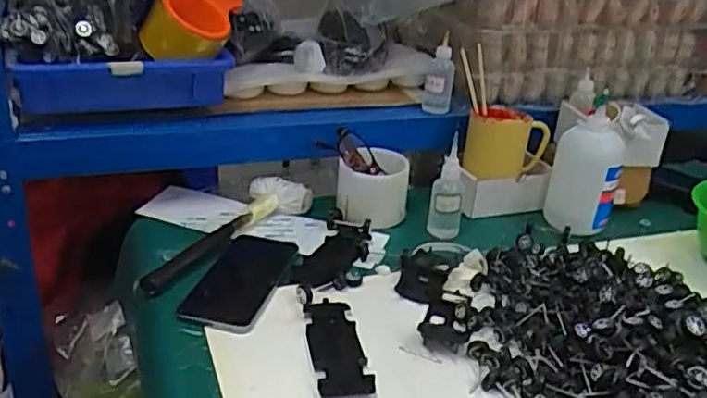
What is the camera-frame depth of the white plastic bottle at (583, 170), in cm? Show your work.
Edge pixels: (601, 106), (571, 234)
Physical size parallel to the image plane ~ 16.5 cm
Size in the image = sqrt((601 - 571)**2 + (234 - 106)**2) = 131 px
Focal length ~ 660 px
Distance = focal length * physical size / size in the image = 660 * 16.5 / 131 = 83.1 cm
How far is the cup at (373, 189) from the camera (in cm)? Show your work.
Edge pixels: (373, 147), (373, 229)
Physical size parallel to the image plane ~ 10.2 cm
Size in the image = 229 - 147 = 82 px
Distance = focal length * physical size / size in the image = 660 * 10.2 / 82 = 82.1 cm
